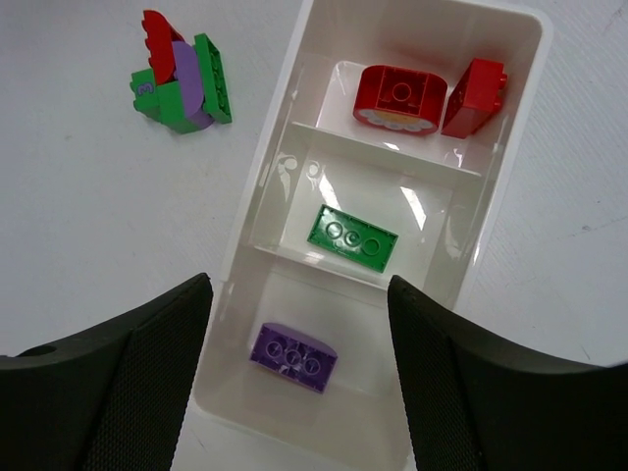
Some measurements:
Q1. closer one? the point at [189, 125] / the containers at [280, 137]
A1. the containers at [280, 137]

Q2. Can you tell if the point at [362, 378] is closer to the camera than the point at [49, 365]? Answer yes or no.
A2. no

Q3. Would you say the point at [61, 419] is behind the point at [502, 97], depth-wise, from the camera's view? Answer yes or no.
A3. no

